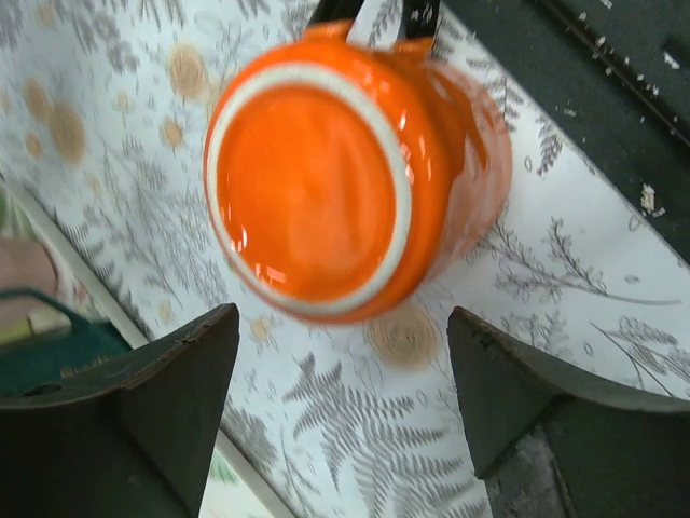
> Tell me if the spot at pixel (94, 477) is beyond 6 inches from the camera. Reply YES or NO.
NO
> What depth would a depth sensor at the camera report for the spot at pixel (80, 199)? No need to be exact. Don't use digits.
thirteen inches
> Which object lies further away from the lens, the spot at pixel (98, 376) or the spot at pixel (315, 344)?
the spot at pixel (315, 344)
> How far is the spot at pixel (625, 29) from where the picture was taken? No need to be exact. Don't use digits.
five inches
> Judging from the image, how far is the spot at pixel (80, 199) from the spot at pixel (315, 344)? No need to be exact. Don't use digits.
nine inches
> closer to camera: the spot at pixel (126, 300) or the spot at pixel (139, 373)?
the spot at pixel (139, 373)
